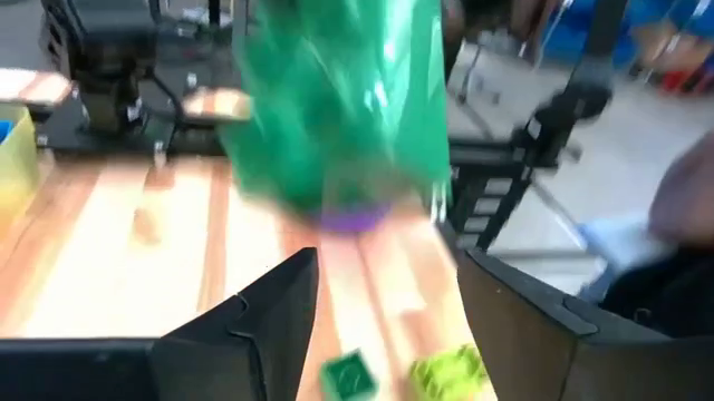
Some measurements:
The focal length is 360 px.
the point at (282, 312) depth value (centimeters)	7.0
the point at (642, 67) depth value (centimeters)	426.2
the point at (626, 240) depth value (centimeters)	60.8
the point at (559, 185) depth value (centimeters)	233.6
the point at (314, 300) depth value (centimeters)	9.8
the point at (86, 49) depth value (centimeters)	32.1
